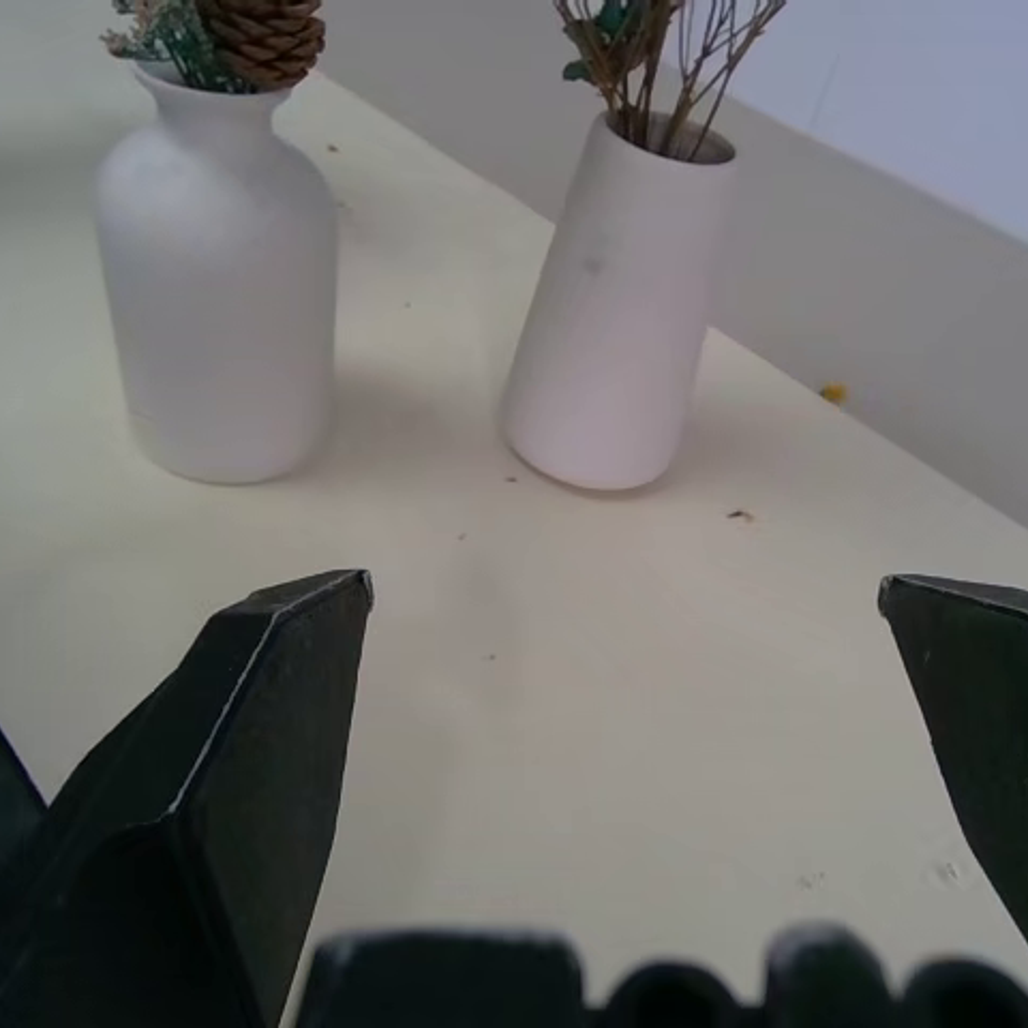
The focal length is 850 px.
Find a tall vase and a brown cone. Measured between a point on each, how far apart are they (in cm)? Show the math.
Tall vase: pixel (217, 234), depth ≈ 26.0 cm
Brown cone: pixel (268, 41), depth ≈ 24.0 cm
Gap in the image plane ≈ 5.4 cm
Depth gap = 26.0 - 24.0 = 2.0 cm
Total distance = √(gap in the image plane² + depth gap²) = √(5.4² + 2.0²) = 5.8 cm
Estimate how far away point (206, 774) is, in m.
0.060
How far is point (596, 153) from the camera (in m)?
0.299
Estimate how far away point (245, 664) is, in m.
0.070
